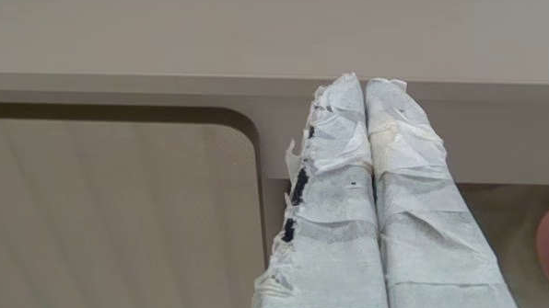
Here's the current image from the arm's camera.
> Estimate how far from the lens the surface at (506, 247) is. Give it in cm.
About 75.5 centimetres
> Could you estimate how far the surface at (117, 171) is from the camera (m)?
About 0.419 metres
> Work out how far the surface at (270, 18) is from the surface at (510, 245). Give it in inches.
About 20.3 inches
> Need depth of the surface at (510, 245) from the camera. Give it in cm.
About 75.7 centimetres
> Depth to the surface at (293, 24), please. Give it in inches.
About 15.6 inches
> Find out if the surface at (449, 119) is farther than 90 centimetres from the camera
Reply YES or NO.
NO
